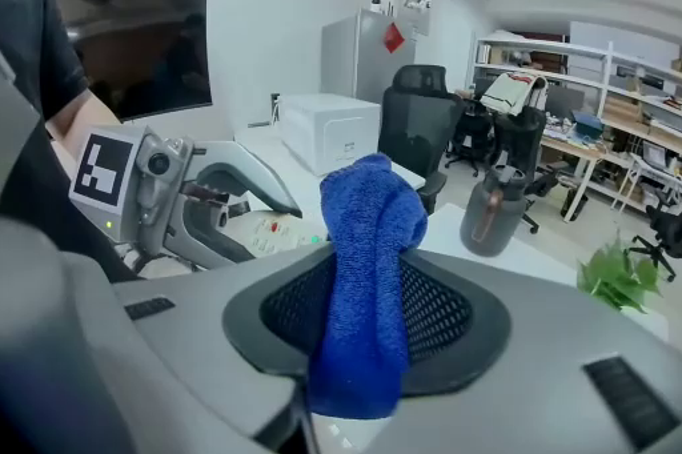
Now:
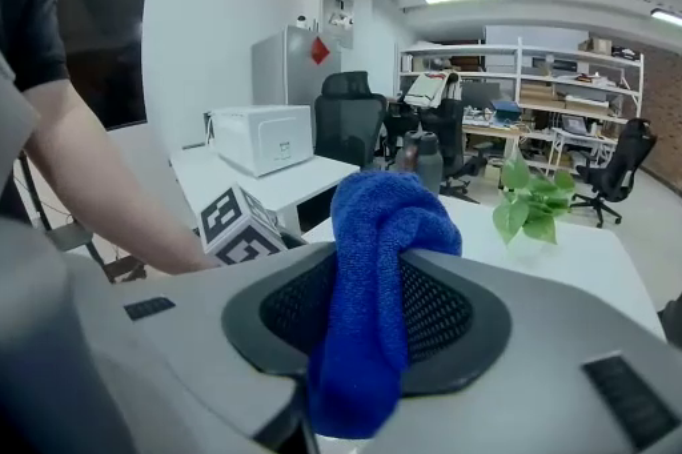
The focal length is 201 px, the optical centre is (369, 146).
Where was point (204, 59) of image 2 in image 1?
[273, 39]
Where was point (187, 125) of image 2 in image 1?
[253, 104]
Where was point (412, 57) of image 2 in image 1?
[490, 48]
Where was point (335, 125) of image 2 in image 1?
[402, 120]
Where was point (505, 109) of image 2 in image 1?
[586, 124]
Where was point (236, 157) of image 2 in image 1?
[299, 150]
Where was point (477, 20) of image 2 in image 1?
[564, 14]
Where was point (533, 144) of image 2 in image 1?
[606, 166]
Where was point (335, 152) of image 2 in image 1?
[398, 150]
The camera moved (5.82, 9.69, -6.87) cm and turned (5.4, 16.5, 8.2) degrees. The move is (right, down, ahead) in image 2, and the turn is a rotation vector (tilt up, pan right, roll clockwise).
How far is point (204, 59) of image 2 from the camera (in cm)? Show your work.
Same point in image 1: (273, 39)
Lens distortion: too large to triangulate
Depth by eye: about 113.0 cm
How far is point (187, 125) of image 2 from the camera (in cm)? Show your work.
Same point in image 1: (253, 104)
Lens distortion: too large to triangulate
Depth by eye: about 110.8 cm
